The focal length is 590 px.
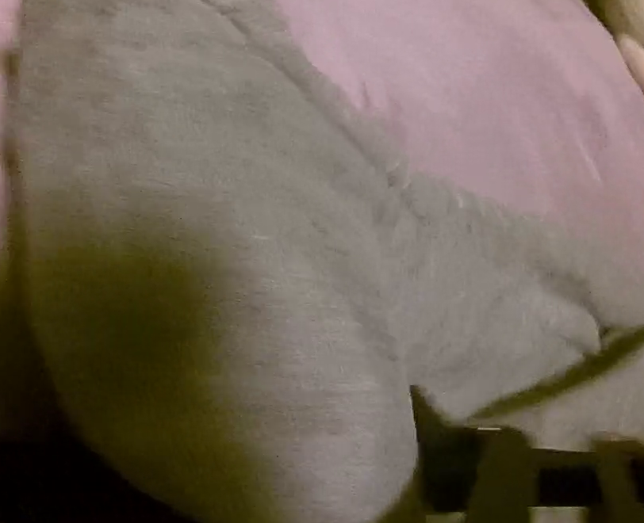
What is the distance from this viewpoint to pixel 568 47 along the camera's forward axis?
1.455ft

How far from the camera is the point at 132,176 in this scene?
0.364 feet

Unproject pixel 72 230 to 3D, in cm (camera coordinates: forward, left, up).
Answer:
(10.7, 4.8, 0.6)

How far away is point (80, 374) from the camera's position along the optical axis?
10.1cm

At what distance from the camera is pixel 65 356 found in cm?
10.2

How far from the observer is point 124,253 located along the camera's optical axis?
0.11 m

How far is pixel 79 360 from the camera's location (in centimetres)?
10.1

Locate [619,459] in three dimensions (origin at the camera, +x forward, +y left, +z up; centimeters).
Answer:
(8.3, -4.8, -3.2)

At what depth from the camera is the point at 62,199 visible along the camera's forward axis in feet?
0.36

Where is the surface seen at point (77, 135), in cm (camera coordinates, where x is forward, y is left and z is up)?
(11.3, 5.1, 2.6)

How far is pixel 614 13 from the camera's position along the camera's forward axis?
68.1cm

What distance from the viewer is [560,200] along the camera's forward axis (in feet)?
1.03
